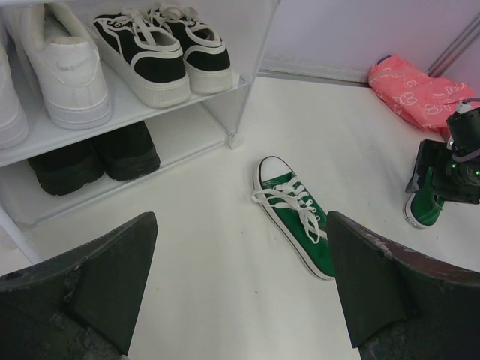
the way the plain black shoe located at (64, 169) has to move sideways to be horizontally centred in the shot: right.
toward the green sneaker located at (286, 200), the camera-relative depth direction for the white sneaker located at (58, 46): farther
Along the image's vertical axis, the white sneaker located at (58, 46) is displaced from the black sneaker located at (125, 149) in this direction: up.
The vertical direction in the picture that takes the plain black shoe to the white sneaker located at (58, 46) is up.
